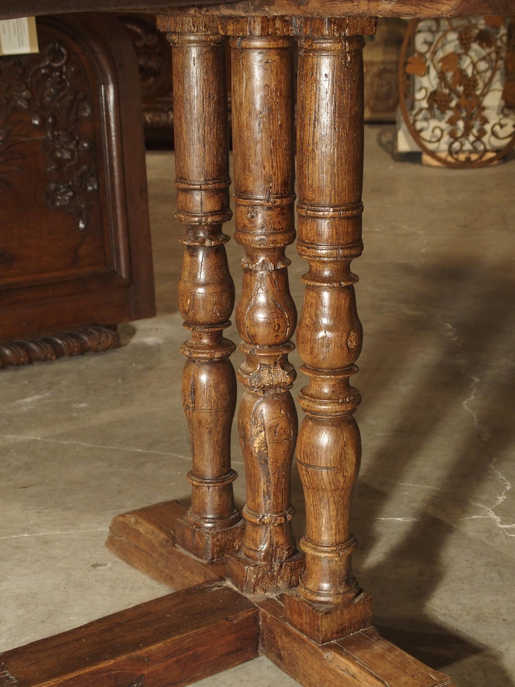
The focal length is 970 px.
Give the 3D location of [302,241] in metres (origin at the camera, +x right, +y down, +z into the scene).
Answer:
(0.07, -0.16, 1.54)

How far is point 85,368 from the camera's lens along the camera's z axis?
3.46 metres

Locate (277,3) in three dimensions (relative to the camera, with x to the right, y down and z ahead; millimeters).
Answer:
(30, -506, 1449)

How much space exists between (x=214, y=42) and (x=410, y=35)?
19.0ft

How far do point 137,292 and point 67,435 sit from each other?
3.17 ft

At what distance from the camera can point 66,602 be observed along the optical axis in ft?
6.63

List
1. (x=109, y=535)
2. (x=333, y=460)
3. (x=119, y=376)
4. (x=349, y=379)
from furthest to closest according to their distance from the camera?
1. (x=119, y=376)
2. (x=349, y=379)
3. (x=109, y=535)
4. (x=333, y=460)

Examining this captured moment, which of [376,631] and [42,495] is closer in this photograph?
[376,631]

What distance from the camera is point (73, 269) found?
11.7ft

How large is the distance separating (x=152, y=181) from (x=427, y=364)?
381cm

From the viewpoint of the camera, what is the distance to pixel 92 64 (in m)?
3.45

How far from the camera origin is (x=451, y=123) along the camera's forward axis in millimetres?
7191

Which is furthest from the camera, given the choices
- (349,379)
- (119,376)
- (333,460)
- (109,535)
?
(119,376)

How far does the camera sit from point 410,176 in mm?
6945

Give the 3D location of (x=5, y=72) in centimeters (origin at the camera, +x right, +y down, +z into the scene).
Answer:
(-86, -92, 332)

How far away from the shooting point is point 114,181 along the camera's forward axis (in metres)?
3.58

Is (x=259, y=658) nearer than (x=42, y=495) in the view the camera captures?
Yes

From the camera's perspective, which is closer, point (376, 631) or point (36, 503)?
point (376, 631)

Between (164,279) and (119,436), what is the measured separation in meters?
1.73

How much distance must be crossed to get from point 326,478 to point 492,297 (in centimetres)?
276

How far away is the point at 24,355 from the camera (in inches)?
136

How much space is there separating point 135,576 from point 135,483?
470 millimetres

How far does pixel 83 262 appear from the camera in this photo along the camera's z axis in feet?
11.8
